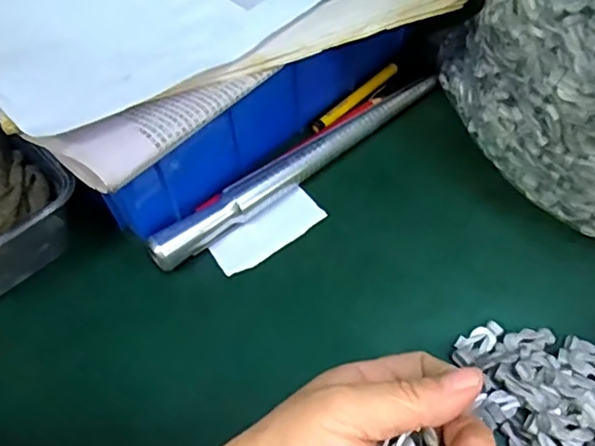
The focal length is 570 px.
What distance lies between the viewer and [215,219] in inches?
14.12

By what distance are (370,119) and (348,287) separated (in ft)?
0.425

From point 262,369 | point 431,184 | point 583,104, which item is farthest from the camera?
point 431,184

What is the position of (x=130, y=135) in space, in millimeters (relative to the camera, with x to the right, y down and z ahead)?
(-81, -43, 281)

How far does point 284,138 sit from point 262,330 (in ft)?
0.470

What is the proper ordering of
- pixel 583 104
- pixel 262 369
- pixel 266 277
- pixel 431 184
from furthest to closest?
pixel 431 184, pixel 266 277, pixel 262 369, pixel 583 104

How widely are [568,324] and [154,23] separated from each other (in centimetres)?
29.7

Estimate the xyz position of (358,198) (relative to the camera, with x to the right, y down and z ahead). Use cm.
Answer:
(4.0, -1.7, 38.2)

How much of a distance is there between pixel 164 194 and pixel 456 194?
0.193 metres

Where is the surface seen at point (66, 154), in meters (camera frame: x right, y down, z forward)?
(-0.111, -0.033, 0.277)

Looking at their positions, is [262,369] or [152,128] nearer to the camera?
[152,128]

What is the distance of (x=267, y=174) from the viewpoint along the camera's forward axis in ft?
1.219

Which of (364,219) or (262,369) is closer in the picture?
(262,369)

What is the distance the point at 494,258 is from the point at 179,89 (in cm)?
21.6

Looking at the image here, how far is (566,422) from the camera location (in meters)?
0.282

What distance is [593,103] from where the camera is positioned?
256mm

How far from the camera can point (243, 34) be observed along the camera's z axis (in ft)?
1.066

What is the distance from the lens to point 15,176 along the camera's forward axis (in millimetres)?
338

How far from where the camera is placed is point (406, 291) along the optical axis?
347 mm

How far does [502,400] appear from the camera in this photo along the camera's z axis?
295 mm

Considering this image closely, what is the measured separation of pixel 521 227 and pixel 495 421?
13.9 cm

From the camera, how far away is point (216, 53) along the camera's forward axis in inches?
12.56
